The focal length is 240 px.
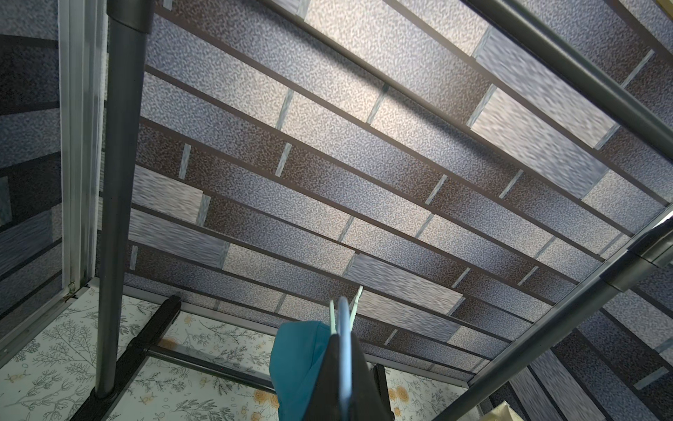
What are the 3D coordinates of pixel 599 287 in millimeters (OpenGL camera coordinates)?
(338, -96, -308)

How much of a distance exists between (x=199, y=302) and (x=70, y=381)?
23.9 cm

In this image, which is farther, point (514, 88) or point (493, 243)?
point (493, 243)

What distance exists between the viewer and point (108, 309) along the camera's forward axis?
0.291m

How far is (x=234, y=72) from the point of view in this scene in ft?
1.315

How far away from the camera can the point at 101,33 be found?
1.186 ft

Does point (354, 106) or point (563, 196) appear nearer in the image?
point (354, 106)

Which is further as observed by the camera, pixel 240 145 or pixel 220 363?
pixel 220 363

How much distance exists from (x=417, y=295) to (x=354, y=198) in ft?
1.128

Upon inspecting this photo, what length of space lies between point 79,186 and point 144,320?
11.35 inches

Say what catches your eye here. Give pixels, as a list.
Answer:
- hanger [344,368]

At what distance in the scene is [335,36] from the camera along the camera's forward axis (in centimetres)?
38.9

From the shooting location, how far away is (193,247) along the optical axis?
0.551 metres

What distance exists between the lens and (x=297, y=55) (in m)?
0.397

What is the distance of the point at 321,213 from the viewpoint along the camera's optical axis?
534 millimetres

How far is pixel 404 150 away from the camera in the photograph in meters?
0.486

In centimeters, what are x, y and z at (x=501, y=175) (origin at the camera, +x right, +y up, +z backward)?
(36.0, 7.0, -52.8)

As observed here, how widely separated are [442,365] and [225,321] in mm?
718
